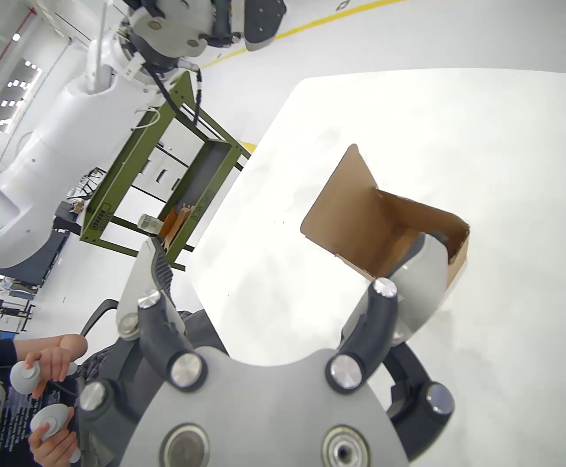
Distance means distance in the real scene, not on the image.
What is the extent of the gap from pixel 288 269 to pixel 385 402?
0.213 metres

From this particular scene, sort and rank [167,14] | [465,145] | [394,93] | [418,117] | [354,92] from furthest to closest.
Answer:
[354,92], [394,93], [418,117], [465,145], [167,14]

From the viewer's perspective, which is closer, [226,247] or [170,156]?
[226,247]

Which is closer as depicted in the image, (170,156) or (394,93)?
(394,93)

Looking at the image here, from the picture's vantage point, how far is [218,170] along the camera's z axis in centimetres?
91.9

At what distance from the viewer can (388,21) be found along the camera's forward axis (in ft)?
3.994

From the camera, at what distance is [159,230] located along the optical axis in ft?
3.454

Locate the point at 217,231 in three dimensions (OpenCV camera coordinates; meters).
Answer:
(-0.145, 0.024, 0.518)

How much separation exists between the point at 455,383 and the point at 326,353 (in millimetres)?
240

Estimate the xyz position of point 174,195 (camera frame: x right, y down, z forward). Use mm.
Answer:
(-557, -142, 1143)

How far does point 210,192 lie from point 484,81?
88.8 cm

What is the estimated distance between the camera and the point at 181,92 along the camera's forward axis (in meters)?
0.717

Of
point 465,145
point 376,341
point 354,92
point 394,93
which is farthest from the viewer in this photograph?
point 354,92

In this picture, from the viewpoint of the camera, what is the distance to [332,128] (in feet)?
1.352

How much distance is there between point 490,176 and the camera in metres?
0.236

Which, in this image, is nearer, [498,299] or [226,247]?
[498,299]

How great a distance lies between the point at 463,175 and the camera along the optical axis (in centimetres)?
25.6

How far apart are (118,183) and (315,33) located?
1.886 meters

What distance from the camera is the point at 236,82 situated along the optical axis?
215.1cm

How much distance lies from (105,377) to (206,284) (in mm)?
440

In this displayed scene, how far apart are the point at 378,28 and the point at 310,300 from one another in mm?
1735

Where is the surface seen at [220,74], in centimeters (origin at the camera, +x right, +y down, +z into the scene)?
(-68.0, -177.2, 249.8)

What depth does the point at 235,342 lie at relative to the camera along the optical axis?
374mm
